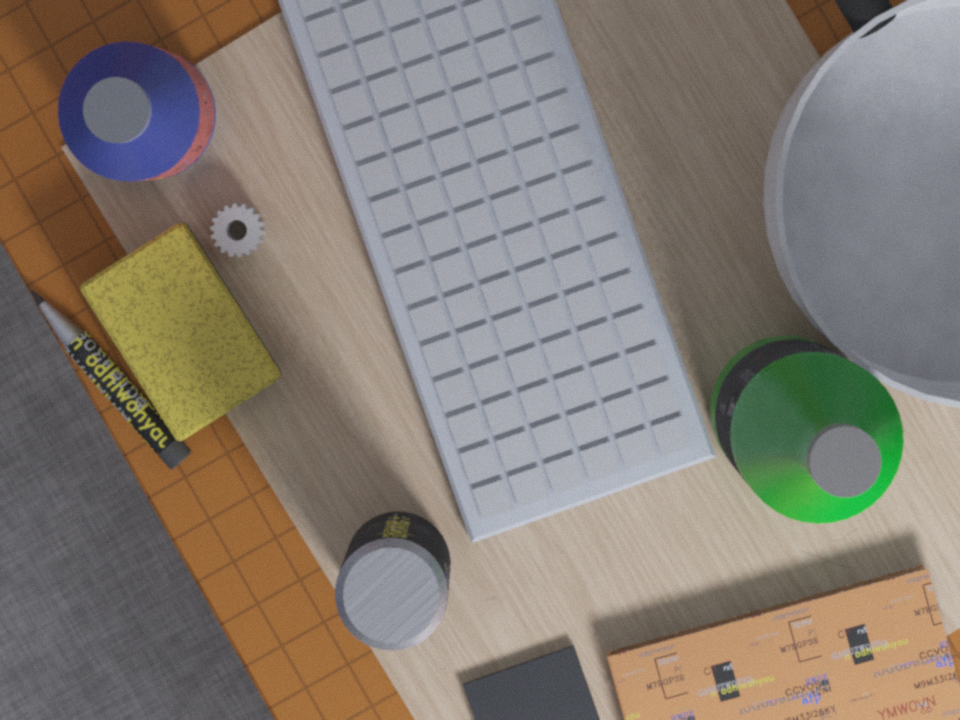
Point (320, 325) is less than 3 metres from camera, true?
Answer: yes
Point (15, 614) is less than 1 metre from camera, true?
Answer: no
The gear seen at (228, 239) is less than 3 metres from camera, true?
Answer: yes
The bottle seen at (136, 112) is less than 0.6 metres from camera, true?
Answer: no
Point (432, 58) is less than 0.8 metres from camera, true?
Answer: no
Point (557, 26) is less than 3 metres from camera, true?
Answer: yes
